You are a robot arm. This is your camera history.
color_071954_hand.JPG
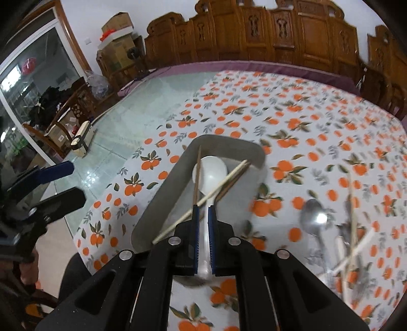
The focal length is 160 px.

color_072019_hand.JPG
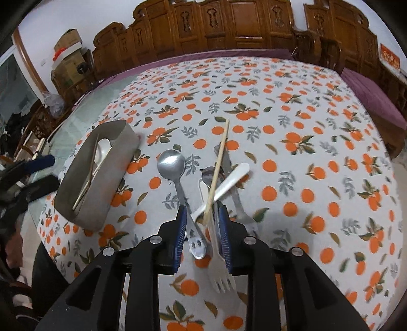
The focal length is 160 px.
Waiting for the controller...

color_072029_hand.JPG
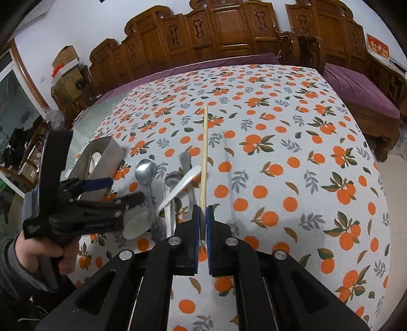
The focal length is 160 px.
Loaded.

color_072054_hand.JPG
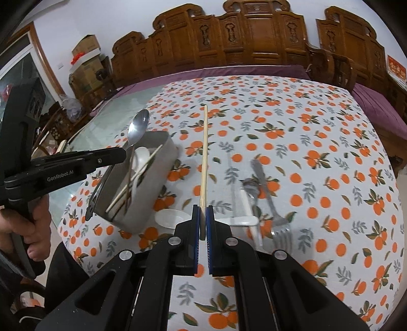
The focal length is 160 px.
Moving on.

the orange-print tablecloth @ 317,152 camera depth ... 0.25 metres
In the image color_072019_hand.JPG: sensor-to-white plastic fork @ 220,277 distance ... 0.13 metres
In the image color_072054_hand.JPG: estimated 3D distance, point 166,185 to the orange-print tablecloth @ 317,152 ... 0.31 metres
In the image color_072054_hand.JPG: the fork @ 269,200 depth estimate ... 0.22 metres
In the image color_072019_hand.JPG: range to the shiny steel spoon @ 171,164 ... 0.22 metres
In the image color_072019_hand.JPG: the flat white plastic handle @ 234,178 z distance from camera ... 0.18 metres
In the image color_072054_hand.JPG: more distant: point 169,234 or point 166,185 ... point 166,185
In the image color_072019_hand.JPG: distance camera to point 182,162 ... 0.23 metres
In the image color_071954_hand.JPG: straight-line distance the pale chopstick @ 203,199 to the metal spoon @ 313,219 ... 0.17 metres
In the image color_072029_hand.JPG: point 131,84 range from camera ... 1.19 metres
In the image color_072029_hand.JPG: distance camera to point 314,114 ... 0.26 metres
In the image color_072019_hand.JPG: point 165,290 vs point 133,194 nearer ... point 165,290
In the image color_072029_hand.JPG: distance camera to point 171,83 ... 0.54 metres
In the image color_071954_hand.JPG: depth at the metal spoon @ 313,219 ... 0.18 metres
